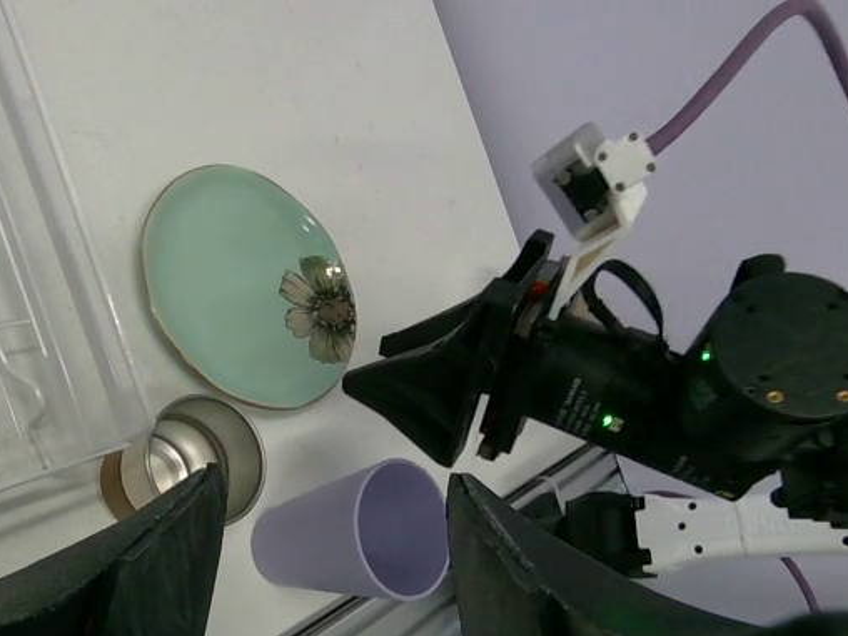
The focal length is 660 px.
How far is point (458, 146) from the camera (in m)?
0.82
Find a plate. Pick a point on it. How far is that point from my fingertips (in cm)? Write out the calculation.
Where the fingertips would meet: at (333, 482), depth ≈ 14.9 cm
Plate: at (237, 301), depth ≈ 51.0 cm
Ahead = object depth - fingertip depth = 51.0 - 14.9 = 36.1 cm
Right of the fingertips ≈ -8.9 cm
Down from the fingertips ≈ -9.8 cm
Distance = √(ahead² + right² + down²) = √(36.1² + (-8.9)² + (-9.8)²) = 38.5 cm
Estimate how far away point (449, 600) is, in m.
0.60
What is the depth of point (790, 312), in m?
0.23
